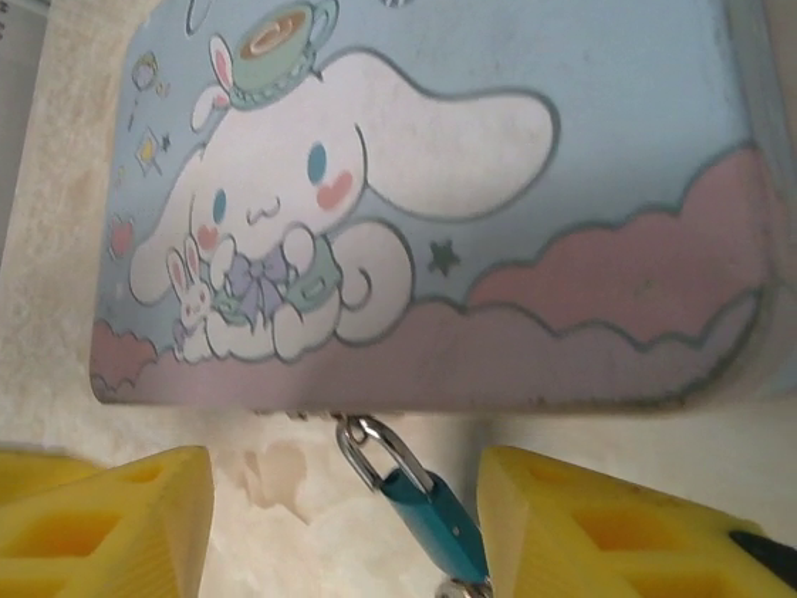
How far is the pale blue cartoon tin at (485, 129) laterally from where the fingertips are? Answer: right 2.0 cm
How far is the small teal padlock laterally from where the fingertips are? Answer: right 2.2 cm
In gripper-forward terms, how far away is the small teal padlock from the tips? Answer: approx. 2.3 cm
What's the approach distance from the fingertips to the pale blue cartoon tin? Answer: approx. 1.2 cm
